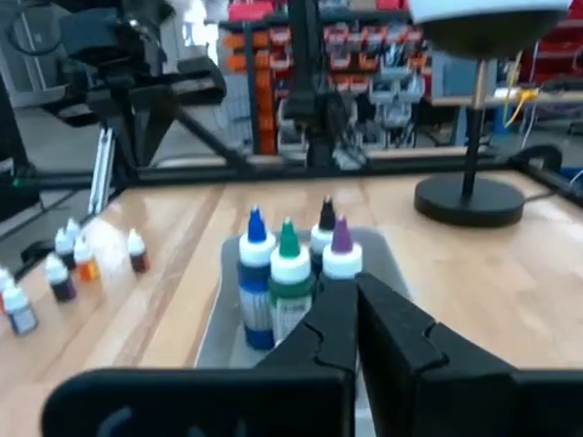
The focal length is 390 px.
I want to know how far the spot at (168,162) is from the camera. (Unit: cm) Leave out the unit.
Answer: 81.5
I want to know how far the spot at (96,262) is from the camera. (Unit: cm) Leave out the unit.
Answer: 45.7
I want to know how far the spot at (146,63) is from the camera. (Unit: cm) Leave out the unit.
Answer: 39.3
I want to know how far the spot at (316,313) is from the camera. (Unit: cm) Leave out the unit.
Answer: 7.8
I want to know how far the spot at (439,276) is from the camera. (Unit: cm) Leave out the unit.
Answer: 40.9
